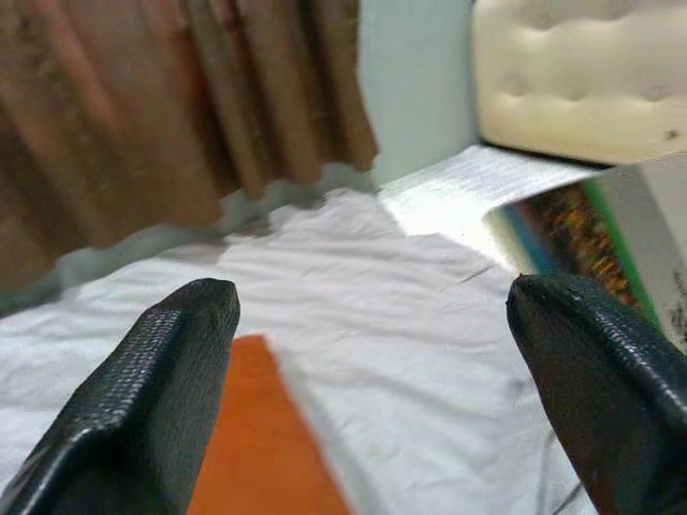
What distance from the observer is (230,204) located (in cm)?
102.1

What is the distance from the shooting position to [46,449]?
55mm

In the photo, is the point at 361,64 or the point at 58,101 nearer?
the point at 58,101

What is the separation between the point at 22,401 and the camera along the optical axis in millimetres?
663

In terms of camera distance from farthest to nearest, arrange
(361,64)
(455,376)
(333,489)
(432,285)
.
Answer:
(361,64), (432,285), (455,376), (333,489)

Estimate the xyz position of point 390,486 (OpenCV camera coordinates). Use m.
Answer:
(0.043, 0.227, 0.430)

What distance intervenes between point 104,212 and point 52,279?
19.1 cm

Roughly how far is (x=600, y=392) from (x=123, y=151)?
0.96m

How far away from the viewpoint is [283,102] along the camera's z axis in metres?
0.91

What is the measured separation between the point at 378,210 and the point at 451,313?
39.0 centimetres

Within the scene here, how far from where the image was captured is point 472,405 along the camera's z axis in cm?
49.0

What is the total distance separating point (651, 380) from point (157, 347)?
0.239 feet

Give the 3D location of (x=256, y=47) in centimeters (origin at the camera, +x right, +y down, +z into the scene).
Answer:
(-18.4, -42.8, 86.1)

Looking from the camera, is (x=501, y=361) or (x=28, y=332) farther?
(x=28, y=332)

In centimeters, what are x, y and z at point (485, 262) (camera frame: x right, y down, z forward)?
(23.0, 0.4, 71.6)

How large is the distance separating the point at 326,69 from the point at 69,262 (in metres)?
0.70

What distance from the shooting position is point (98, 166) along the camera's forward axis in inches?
34.32

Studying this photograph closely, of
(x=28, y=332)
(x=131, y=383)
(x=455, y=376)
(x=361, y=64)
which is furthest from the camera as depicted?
(x=361, y=64)

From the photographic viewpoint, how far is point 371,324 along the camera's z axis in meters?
0.66

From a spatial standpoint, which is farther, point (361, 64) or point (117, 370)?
point (361, 64)

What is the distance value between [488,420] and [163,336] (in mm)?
467

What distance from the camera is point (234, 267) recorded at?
891mm

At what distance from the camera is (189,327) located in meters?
0.07
